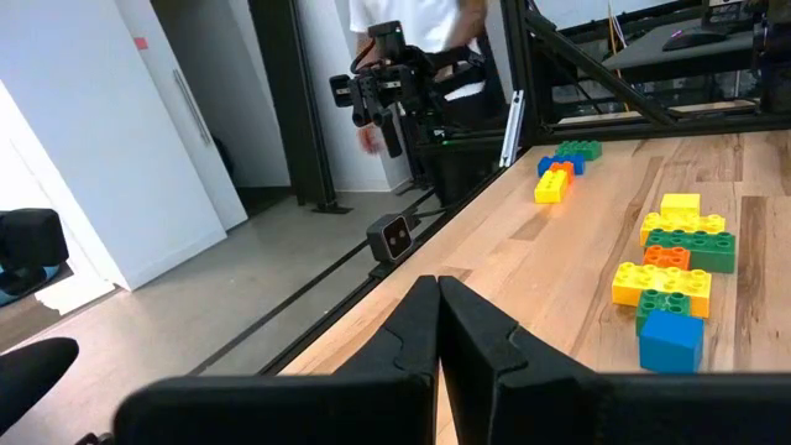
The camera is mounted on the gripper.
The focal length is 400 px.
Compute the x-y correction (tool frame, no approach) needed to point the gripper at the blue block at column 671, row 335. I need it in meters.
right 0.159 meters, down 0.099 meters
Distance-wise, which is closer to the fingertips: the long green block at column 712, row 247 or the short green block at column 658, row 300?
the short green block
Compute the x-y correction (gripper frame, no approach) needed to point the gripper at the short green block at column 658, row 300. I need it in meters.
right 0.175 meters, down 0.099 meters
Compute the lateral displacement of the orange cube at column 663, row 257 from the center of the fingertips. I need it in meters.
right 0.208 meters
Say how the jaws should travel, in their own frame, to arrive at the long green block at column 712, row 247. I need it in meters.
right 0.250 meters, down 0.082 meters, forward 0.211 meters
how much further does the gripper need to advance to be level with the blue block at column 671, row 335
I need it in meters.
about 0.114 meters
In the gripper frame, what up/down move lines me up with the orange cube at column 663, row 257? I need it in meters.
down 0.090 meters
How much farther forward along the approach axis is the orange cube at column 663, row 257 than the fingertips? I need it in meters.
about 0.209 meters
